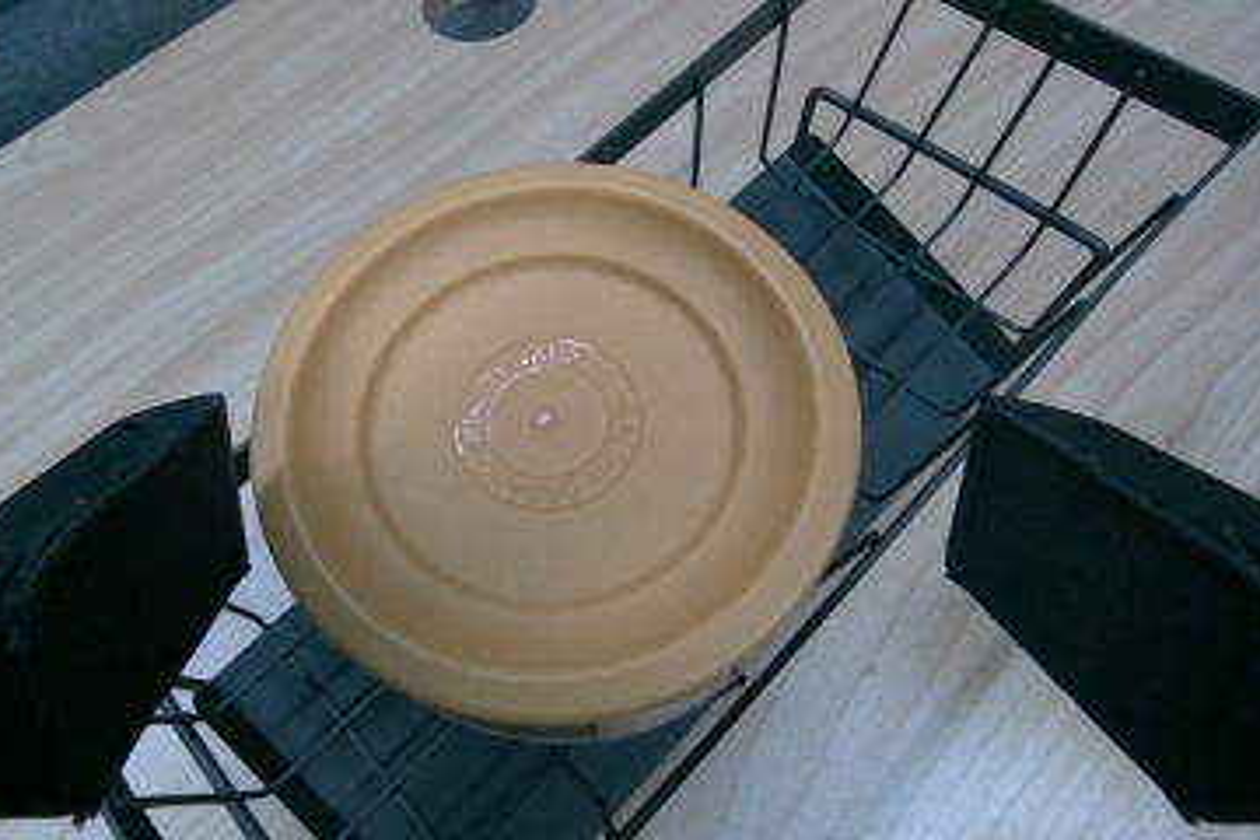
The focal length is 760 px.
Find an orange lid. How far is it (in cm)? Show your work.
Position in the image: (561, 425)
Edges: (381, 676), (730, 211)
Apparent size = √((730 - 381)² + (676 - 211)²) = 581 px
Physical size ≈ 7.6 cm
Distance = focal length · physical size / apparent size = 760 · 7.6 / 581 = 9.9 cm
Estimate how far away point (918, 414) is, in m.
0.227
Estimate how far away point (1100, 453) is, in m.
0.070
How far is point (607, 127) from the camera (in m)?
0.290
